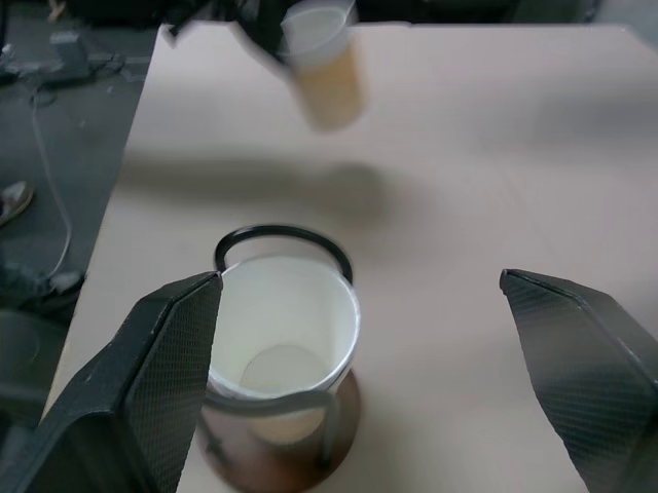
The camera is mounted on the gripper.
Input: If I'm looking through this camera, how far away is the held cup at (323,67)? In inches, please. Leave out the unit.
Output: 12.6
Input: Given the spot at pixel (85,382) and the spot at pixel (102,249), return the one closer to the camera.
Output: spot at pixel (85,382)
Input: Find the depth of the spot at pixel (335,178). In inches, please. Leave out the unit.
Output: 15.9
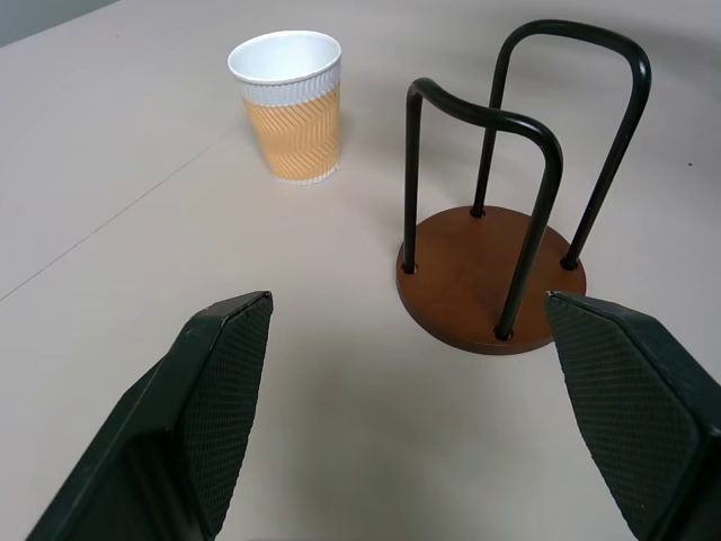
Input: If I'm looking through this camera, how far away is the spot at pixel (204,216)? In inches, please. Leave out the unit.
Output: 12.2
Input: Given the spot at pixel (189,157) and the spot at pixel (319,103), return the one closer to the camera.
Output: spot at pixel (319,103)
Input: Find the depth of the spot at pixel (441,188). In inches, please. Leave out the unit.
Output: 12.2
